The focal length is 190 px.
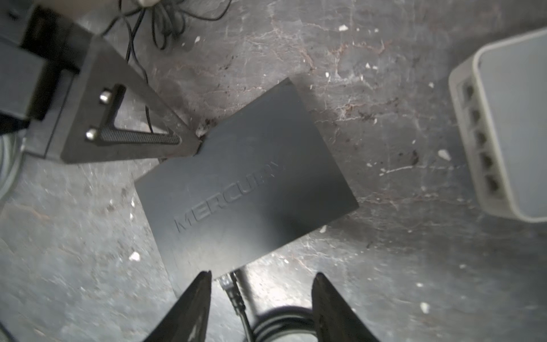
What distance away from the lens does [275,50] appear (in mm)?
174

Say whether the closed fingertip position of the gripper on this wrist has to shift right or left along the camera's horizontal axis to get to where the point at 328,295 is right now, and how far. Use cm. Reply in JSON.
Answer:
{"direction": "right", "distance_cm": 2.9}

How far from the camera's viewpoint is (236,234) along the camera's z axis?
0.15 m

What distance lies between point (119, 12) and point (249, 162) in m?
0.23

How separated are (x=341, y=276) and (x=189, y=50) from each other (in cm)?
24.1

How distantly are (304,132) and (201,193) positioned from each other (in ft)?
0.31

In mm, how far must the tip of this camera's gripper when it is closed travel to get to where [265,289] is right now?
85

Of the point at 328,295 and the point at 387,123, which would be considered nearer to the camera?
the point at 328,295

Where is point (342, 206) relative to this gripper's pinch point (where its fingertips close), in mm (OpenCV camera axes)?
(57, -27, 38)

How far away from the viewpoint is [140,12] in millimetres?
210

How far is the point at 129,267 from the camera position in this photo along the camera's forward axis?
19.8cm

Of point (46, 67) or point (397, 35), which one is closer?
point (46, 67)

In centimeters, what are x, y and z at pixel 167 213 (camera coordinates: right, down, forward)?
(-8.0, 3.4, 16.3)

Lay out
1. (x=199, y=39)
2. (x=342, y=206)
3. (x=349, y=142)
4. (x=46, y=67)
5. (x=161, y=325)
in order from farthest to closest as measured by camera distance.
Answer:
1. (x=199, y=39)
2. (x=349, y=142)
3. (x=342, y=206)
4. (x=46, y=67)
5. (x=161, y=325)

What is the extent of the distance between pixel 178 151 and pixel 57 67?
0.07 m

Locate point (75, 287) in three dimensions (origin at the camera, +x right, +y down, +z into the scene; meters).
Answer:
(-0.208, 0.121, 0.214)

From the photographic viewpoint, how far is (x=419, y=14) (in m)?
0.15

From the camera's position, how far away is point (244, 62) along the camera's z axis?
0.18m

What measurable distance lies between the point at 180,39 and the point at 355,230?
23.8 cm

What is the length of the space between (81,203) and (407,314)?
32.8cm

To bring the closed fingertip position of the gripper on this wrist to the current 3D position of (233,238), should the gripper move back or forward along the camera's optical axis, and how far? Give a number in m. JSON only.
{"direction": "forward", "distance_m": 0.055}

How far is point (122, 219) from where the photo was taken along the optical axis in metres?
0.20

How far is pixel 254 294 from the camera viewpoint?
0.550 ft

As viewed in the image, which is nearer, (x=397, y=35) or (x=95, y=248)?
(x=397, y=35)

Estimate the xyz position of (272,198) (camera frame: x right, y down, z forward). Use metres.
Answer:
(0.008, 0.019, 0.144)

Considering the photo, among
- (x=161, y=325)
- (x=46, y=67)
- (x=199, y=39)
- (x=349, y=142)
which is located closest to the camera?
(x=161, y=325)

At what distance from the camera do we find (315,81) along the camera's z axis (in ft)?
0.54
